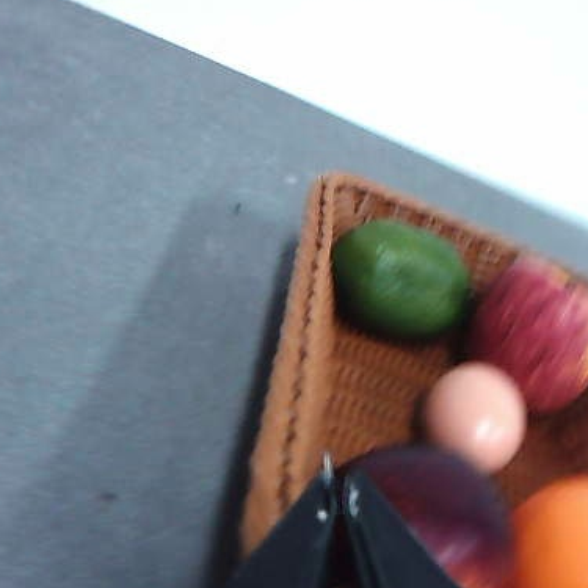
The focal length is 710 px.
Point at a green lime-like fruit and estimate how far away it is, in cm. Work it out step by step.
Pixel: (400, 278)
Endpoints: (400, 223), (400, 337)
Apparent size = 337 - 223 = 114 px
Physical size: about 5.9 cm
Depth = focal length * physical size / apparent size = 710 * 5.9 / 114 = 36.7 cm
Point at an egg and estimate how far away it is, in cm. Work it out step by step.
Pixel: (474, 408)
Endpoints: (432, 386), (522, 438)
Apparent size = sqrt((522 - 432)^2 + (438 - 386)^2) = 104 px
Physical size: about 4.4 cm
Depth = focal length * physical size / apparent size = 710 * 4.4 / 104 = 30.0 cm
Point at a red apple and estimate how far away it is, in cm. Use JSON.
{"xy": [543, 325], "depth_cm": 34.8}
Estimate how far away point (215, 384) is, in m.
0.314
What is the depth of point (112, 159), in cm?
43.7
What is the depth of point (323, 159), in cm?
58.2
